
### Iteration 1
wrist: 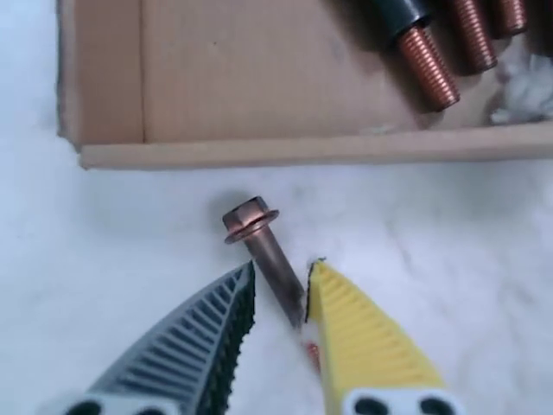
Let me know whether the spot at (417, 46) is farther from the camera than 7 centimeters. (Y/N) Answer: Y
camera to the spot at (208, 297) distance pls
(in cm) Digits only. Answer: 11.4
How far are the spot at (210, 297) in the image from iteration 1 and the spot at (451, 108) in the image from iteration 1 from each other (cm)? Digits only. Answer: 14.4
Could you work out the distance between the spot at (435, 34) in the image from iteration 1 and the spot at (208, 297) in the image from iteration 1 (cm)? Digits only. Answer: 15.6

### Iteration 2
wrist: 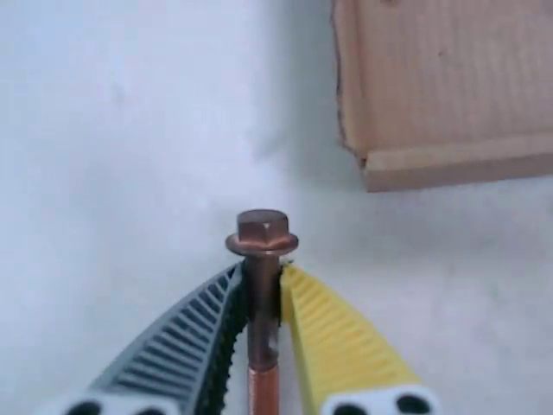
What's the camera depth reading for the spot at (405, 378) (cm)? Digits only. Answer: 8.4
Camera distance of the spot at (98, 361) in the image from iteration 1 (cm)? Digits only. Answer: 15.6

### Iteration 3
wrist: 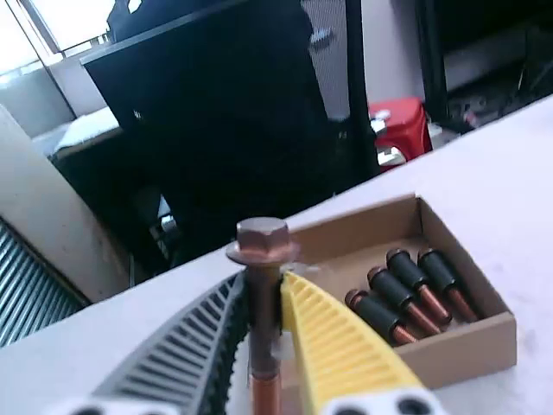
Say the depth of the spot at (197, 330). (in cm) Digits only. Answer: 10.1

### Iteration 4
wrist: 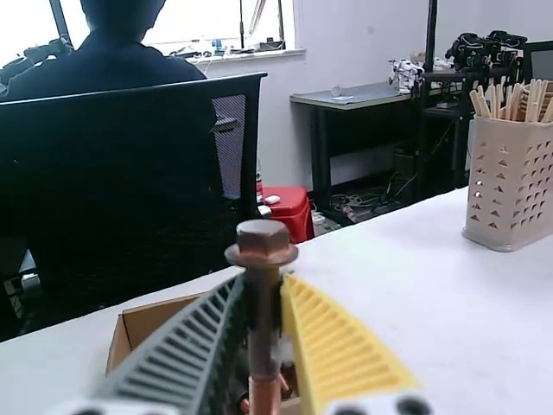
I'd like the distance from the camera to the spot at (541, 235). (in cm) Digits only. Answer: 61.8
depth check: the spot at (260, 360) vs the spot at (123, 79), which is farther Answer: spot at (123, 79)
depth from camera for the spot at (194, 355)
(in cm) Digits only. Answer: 9.2
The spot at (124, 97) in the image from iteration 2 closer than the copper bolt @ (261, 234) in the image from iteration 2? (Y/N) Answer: N
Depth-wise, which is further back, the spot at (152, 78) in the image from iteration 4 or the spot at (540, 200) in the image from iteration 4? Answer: spot at (152, 78) in the image from iteration 4
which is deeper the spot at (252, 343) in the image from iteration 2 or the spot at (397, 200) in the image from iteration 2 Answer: spot at (397, 200) in the image from iteration 2
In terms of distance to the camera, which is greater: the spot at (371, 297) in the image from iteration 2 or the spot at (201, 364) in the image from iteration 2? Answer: spot at (371, 297) in the image from iteration 2
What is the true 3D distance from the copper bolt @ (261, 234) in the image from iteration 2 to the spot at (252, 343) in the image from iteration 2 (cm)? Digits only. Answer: 3.9
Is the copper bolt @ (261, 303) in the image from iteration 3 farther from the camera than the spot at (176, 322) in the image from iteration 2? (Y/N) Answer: Y
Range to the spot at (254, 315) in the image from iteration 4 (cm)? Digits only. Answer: 12.5
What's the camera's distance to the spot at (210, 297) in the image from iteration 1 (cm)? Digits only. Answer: 11.4
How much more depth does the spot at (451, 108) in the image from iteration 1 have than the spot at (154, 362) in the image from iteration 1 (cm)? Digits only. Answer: 9.6
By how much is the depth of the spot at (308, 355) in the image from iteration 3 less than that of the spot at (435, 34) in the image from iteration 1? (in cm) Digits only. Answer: 8.6
